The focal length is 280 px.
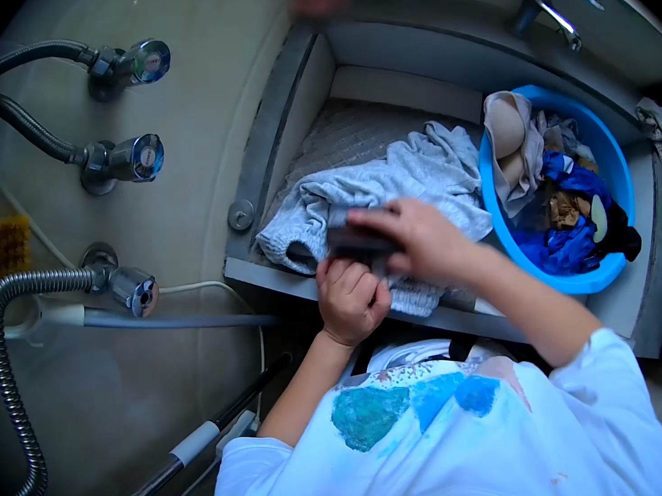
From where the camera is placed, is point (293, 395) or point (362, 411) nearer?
point (362, 411)

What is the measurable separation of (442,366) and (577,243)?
0.352 m

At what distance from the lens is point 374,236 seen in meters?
0.316

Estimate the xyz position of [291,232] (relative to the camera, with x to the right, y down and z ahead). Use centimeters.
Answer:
(-5.0, -2.0, 35.2)

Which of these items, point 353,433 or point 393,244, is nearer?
point 353,433

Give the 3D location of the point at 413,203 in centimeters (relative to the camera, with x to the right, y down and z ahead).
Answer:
(9.8, -5.5, 31.8)

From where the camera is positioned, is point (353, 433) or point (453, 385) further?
point (453, 385)

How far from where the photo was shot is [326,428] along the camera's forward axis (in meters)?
0.210

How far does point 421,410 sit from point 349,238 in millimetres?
205

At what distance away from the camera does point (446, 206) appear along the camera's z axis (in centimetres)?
35.5

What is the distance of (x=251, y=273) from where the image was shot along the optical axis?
0.403 metres

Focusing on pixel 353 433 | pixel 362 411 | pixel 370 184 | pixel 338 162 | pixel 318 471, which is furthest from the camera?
pixel 338 162

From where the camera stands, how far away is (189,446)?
25.2cm

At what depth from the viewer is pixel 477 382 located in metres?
0.207

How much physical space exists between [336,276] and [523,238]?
322 millimetres

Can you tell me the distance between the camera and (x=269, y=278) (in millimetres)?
395

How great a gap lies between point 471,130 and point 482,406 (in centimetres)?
53.5

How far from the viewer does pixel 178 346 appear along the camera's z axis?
322 mm

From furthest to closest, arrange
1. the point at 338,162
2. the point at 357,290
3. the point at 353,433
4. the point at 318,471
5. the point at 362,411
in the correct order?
the point at 338,162
the point at 357,290
the point at 362,411
the point at 353,433
the point at 318,471

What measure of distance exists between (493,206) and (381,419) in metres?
0.336

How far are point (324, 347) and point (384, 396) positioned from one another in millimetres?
127

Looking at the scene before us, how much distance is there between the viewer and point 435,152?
426 mm

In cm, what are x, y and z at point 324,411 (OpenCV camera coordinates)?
(-0.9, 15.6, 23.1)
